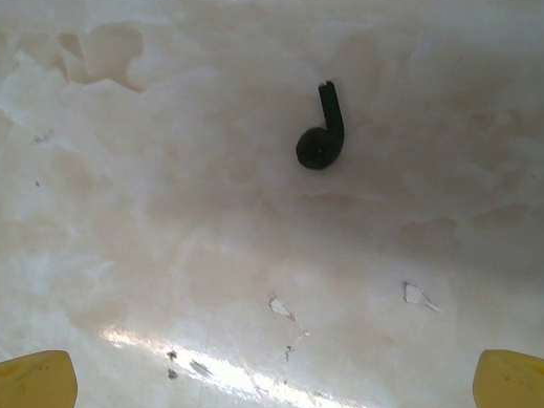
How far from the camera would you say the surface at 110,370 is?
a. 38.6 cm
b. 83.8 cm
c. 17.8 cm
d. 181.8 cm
c
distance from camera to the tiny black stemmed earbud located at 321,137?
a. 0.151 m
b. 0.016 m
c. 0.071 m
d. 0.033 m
a
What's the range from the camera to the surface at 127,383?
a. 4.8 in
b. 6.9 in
b
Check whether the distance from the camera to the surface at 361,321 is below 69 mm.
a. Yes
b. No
b
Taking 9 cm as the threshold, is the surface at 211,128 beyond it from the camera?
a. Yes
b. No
a
